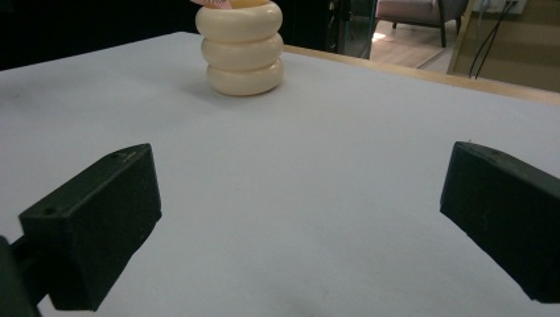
Camera-to-spot at (197, 288) range?
15.5 cm
Roughly how far is the spot at (197, 288) from the spot at (546, 40) in the actual scene?
156.7 cm
Where along the depth axis is the spot at (495, 130), counting from the camera?
27.5 cm
Camera-to-spot at (119, 182) range?
6.8 cm
The spot at (546, 40) vs the spot at (128, 107): is the first one farther from the camera?
Yep
Which object, the spot at (531, 48) or the spot at (189, 98), has more distance to the camera?
The spot at (531, 48)
